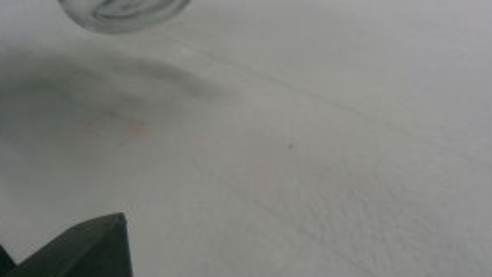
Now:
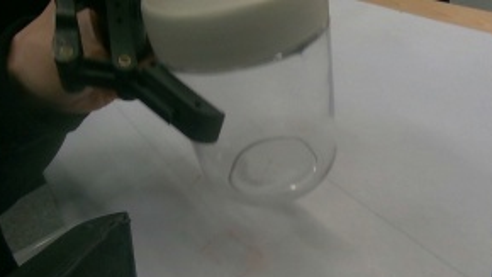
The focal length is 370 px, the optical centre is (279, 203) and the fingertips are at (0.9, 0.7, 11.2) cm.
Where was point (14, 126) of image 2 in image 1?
out of view
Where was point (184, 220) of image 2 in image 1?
[61, 108]
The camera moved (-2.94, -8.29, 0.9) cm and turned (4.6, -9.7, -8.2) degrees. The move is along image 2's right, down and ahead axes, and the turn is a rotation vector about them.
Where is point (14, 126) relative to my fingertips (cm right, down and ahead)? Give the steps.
Same point in image 1: out of view, so can't triangulate
Depth ≈ 27.0 cm
Right of the camera ≈ -19.5 cm
Down from the camera ≈ -5.7 cm
Offset = (right, down, depth) − fingertips = (-19.5, -5.7, 27.0) − (0.9, 0.7, 11.2) = (-20.4, -6.4, 15.8) cm
Is that point where the fingertips would close? no
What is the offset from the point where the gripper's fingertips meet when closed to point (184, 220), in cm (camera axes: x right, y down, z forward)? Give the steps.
Same point in image 1: (61, 108)
Lens distortion: small
With the camera's turn undone = (61, 108) rotated by (-4.6, 9.7, 8.2) degrees = (153, 122)
Disparity in y = 122 − 220 = -98 px
Pixels from centre = 122 − 203 = -81 px
Depth = (focal length × move down − pixels from centre × move ahead) / disparity = (370 × (-8.29) − (-81) × 0.9) / (-98) = (-3067.3 − (-72.9)) / (-98) = -2994.4 / (-98) = 30.6 cm
Right of the camera = (x − centre x) × depth / focal length = (184 − 279) × 30.6 / 370 = -7.9 cm
Down from the camera = (y − centre y) × depth / focal length = (220 − 203) × 30.6 / 370 = 1.4 cm
Offset = (right, down, depth) − fingertips = (-7.9, 1.4, 30.6) − (0.9, 0.7, 11.2) = (-8.8, 0.7, 19.4) cm
Is that point where the fingertips would close? no
